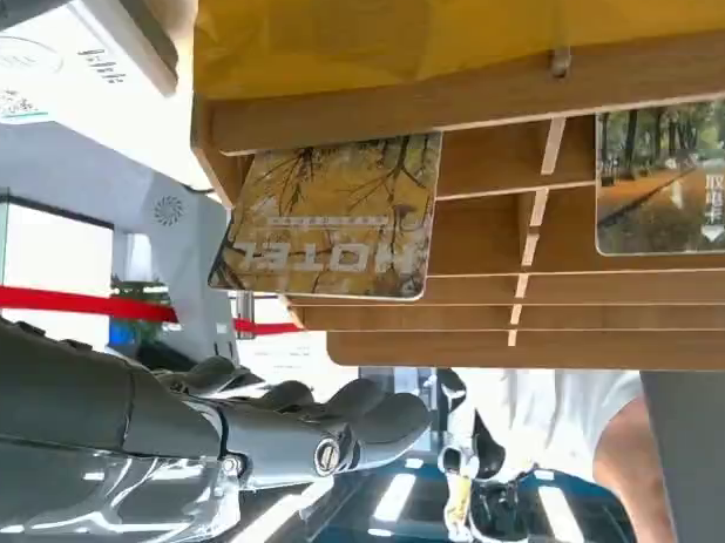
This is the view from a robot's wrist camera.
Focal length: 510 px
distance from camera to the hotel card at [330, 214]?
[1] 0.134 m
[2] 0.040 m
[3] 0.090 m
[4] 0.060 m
[1] 0.134 m
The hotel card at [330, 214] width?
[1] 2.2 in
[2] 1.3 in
[1] 2.2 in
